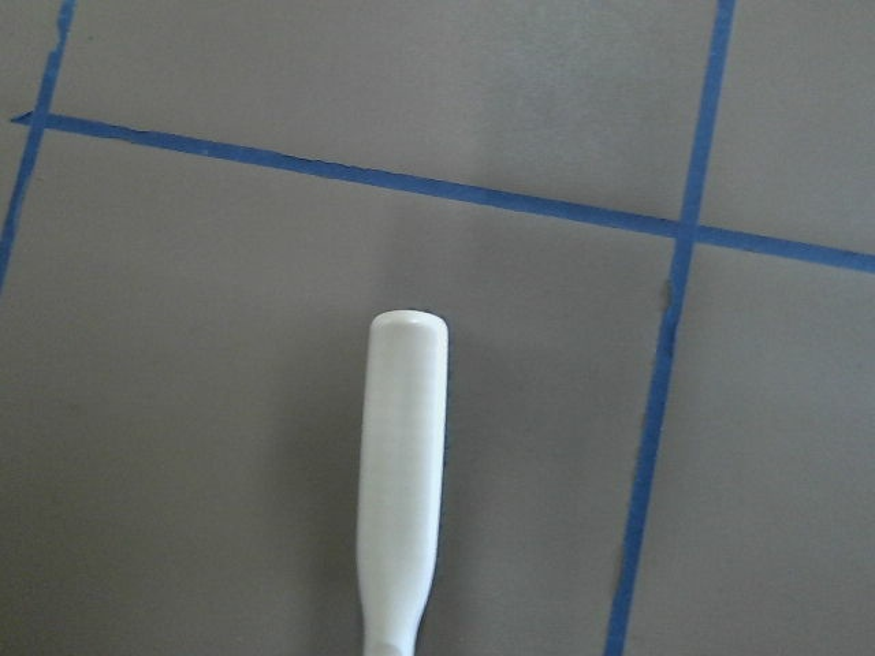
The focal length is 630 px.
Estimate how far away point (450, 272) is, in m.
0.37
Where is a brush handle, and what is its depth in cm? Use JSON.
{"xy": [405, 381], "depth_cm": 32.7}
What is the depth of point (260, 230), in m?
0.38
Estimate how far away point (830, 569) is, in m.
0.34
